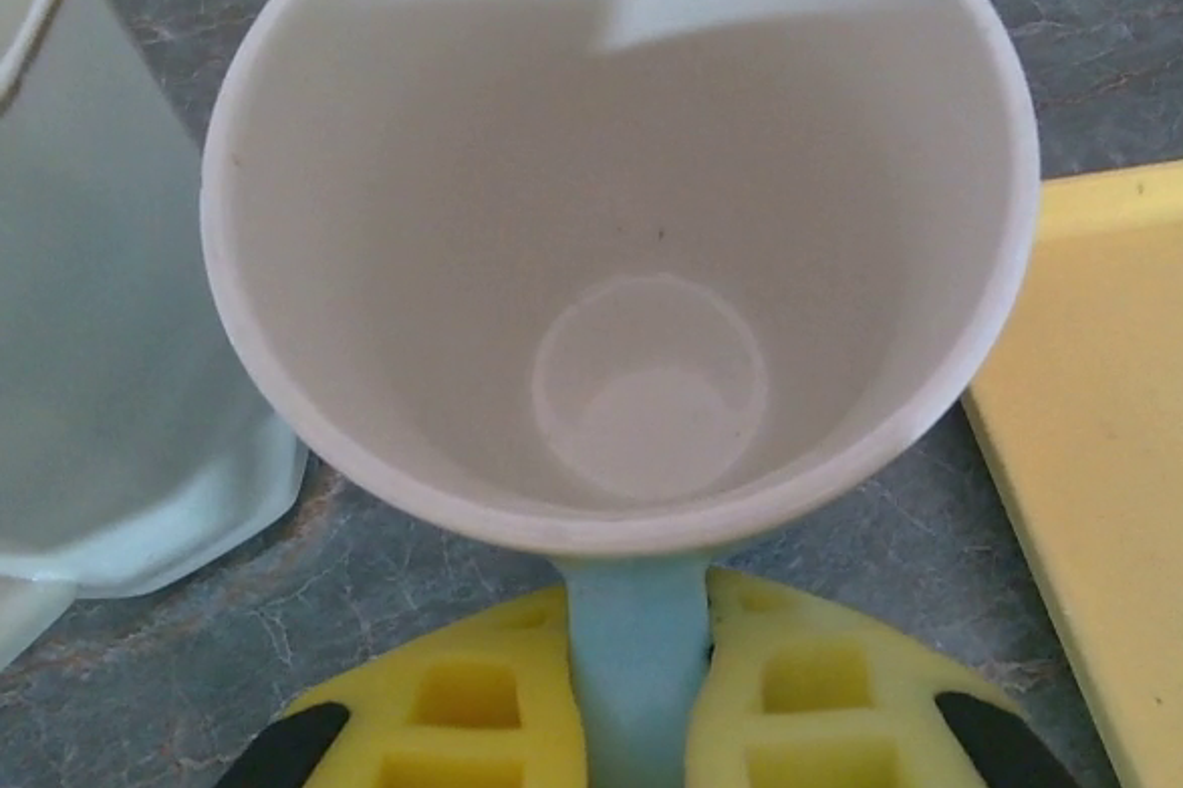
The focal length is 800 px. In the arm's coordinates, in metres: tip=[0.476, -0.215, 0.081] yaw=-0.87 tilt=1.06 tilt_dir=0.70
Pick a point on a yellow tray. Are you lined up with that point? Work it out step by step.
Yellow tray: at (1131, 394)
Where the gripper would land if lowered vertically: (645, 607)
Offset right in the image ~ 0.105 m
Offset up in the image ~ 0.059 m
Image right, in the arm's axes = (cos(yaw), sin(yaw)) = (cos(-0.87), sin(-0.87)) = (0.645, -0.764)
Image up, in the arm's axes = (-sin(yaw), cos(yaw)) = (0.764, 0.645)
Move = offset right * image right + offset up * image up = 0.105 * (0.645, -0.764) + 0.059 * (0.764, 0.645) = (0.113, -0.042) m
New position = tip + move = (0.476, -0.215) + (0.113, -0.042) = (0.589, -0.257) m
Length of the move = sqrt(0.113**2 + (-0.042)**2) = 0.121 m
Lined up (within 0.02 m)? 0.121 >= 0.02, so no
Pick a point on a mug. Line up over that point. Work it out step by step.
Mug: at (619, 176)
Where the gripper would land if lowered vertically: (645, 607)
Offset right in the image ~ -0.004 m
Offset up in the image ~ 0.069 m
Image right, in the arm's axes = (cos(yaw), sin(yaw)) = (cos(-0.87), sin(-0.87)) = (0.645, -0.764)
Image up, in the arm's axes = (-sin(yaw), cos(yaw)) = (0.764, 0.645)
Move = offset right * image right + offset up * image up = -0.004 * (0.645, -0.764) + 0.069 * (0.764, 0.645) = (0.050, 0.048) m
New position = tip + move = (0.476, -0.215) + (0.050, 0.048) = (0.526, -0.167) m
Length of the move = sqrt(0.050**2 + 0.048**2) = 0.069 m
Already lined up (within 0.02 m)? 0.069 >= 0.02, so no
